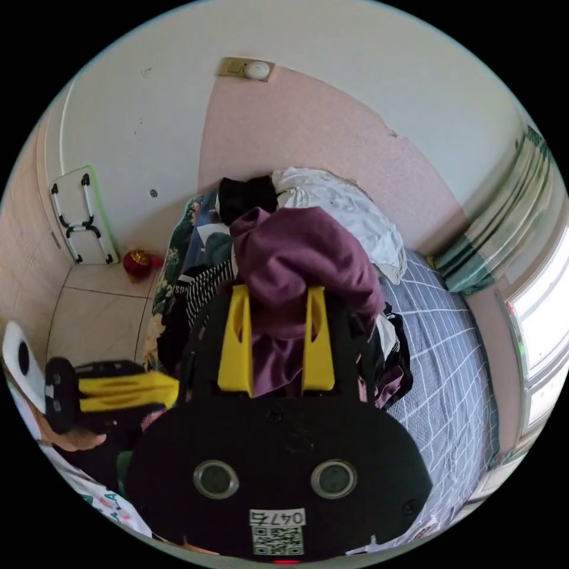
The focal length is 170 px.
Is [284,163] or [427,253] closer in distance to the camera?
[284,163]

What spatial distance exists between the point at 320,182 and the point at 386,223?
31.0 centimetres

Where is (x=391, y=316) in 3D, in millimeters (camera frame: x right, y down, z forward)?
(336, 88, 453)

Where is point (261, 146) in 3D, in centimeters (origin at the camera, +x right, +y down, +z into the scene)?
(-8.8, -56.9, 52.2)

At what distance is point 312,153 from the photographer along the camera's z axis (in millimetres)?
573

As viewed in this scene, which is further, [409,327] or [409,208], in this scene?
[409,208]

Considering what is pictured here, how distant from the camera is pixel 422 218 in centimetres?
90.3

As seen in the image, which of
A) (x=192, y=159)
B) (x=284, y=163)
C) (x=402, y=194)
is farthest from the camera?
(x=402, y=194)

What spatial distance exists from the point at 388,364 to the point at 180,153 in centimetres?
99.0

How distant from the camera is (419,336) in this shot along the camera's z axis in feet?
1.774

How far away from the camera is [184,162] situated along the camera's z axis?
48.0cm

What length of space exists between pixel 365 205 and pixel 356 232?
193 millimetres

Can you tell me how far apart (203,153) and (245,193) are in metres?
0.260

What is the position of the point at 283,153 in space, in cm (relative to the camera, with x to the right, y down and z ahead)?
(0.0, -55.7, 56.2)

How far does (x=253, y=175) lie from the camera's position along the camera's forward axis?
2.030 feet

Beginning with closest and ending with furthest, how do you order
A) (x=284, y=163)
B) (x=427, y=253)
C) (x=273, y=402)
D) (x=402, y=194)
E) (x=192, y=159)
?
(x=273, y=402) < (x=192, y=159) < (x=284, y=163) < (x=402, y=194) < (x=427, y=253)

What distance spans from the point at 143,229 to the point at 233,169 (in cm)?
56.5

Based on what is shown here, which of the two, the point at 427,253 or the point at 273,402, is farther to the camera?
the point at 427,253

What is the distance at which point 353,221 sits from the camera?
0.492 metres

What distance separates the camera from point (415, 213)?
869 millimetres

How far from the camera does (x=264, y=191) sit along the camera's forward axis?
563mm

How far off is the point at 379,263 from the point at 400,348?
291 millimetres

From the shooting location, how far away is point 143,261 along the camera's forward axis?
726 millimetres
